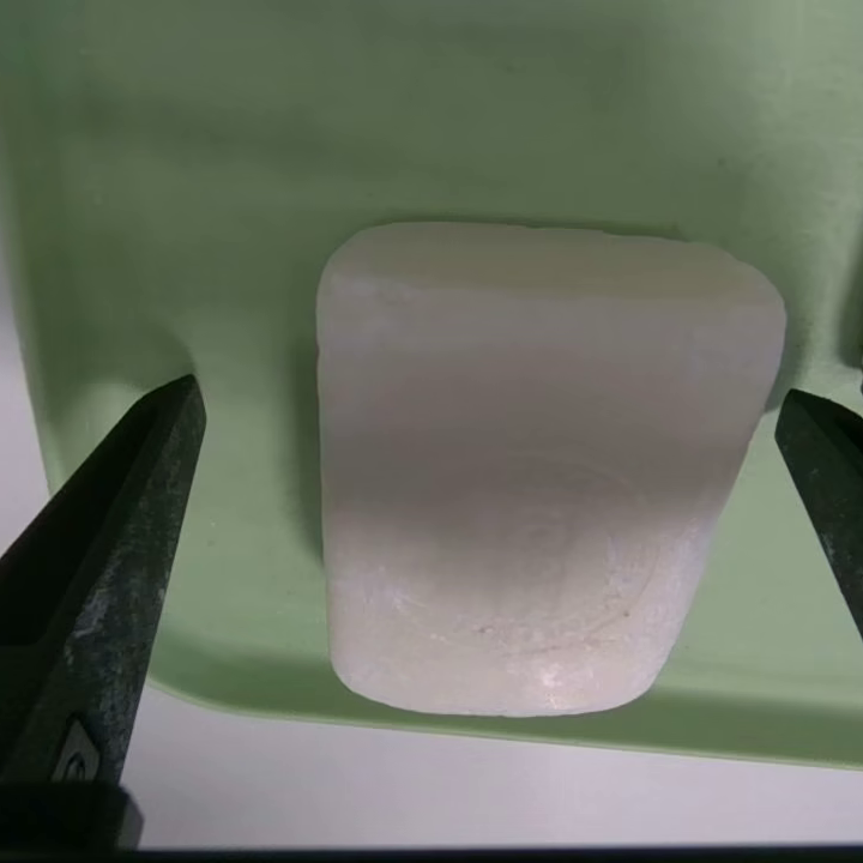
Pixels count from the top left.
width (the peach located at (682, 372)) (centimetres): can't see any peach
pixel of the green tray: (504, 109)
pixel of the white soap bar: (539, 480)
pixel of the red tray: not in this picture
